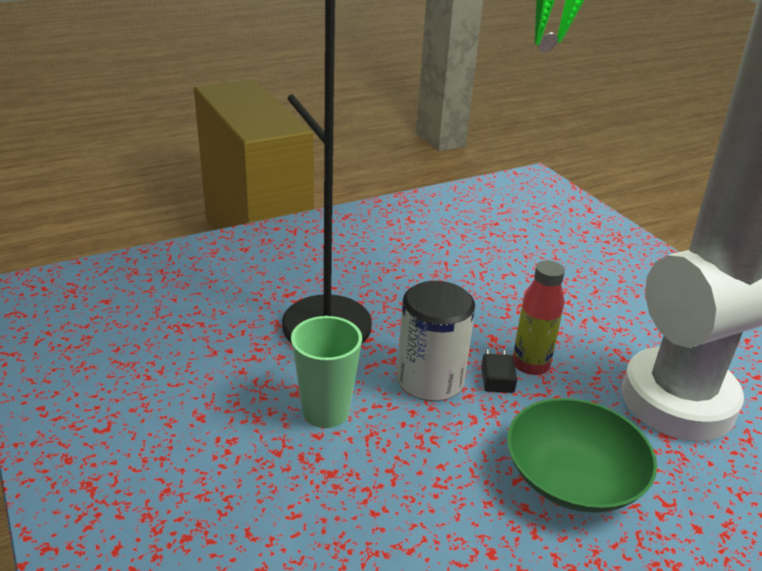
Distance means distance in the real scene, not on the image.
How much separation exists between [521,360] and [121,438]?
0.427 meters

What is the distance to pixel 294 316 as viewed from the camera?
2.941 ft

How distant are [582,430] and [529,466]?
75 millimetres

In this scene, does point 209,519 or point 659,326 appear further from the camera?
point 659,326

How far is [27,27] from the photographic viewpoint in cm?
404.4

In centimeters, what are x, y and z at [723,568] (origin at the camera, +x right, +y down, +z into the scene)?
(29.3, 24.2, 65.2)

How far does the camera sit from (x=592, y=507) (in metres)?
0.654

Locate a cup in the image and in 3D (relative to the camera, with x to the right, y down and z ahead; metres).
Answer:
[326, 374], at (-0.051, 0.084, 0.717)

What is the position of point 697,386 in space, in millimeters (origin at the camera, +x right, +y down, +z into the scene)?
(318, 102, 765)

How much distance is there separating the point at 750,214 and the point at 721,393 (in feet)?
0.712

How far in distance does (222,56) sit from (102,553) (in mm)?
3489

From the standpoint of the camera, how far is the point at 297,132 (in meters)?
1.966

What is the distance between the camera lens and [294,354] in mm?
726

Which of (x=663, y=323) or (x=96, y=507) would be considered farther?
(x=663, y=323)

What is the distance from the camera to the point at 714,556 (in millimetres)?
662

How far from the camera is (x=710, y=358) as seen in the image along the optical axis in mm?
744

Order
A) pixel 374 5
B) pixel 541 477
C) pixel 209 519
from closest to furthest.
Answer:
pixel 209 519 < pixel 541 477 < pixel 374 5

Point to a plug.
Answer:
(498, 373)

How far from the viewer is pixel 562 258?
106.2 centimetres
